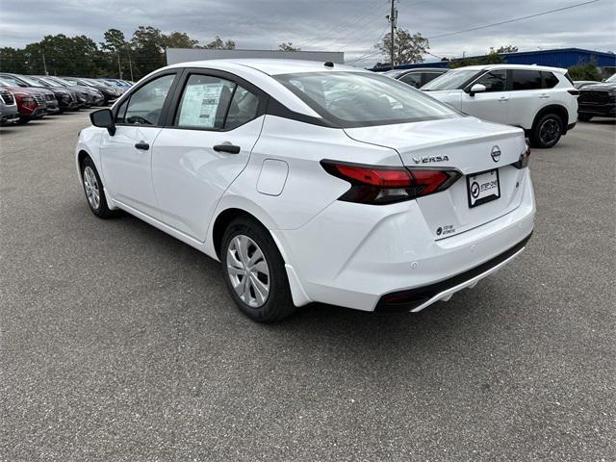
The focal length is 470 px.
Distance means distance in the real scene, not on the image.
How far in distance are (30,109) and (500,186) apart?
15.6 meters

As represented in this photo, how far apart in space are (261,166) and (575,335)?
2182mm

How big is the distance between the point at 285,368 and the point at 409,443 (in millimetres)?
799

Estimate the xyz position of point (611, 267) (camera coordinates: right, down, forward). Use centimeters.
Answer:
(253, 30, 392)

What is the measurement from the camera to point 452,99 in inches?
378

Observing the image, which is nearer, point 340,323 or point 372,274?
point 372,274

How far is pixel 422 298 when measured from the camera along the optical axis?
2336mm

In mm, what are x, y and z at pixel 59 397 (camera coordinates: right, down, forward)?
(-1254, 842, 2377)

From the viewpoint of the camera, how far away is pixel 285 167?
8.38ft

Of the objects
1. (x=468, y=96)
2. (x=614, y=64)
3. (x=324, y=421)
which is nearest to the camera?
(x=324, y=421)

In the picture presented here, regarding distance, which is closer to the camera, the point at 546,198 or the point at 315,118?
the point at 315,118

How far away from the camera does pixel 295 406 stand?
232 centimetres

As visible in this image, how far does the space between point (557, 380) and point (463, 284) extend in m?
0.72

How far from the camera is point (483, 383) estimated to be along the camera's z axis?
2.48 metres

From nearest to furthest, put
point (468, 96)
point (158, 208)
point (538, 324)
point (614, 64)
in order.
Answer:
point (538, 324) → point (158, 208) → point (468, 96) → point (614, 64)

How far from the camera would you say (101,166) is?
465 centimetres

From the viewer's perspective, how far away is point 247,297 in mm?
3055

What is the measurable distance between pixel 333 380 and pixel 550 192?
17.1 ft

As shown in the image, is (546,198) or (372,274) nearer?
(372,274)

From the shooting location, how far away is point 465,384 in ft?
8.13

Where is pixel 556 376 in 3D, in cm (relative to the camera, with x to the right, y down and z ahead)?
(133, 78, 253)

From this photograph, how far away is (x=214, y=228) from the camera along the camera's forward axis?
10.4ft

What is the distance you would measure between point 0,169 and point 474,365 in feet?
27.5
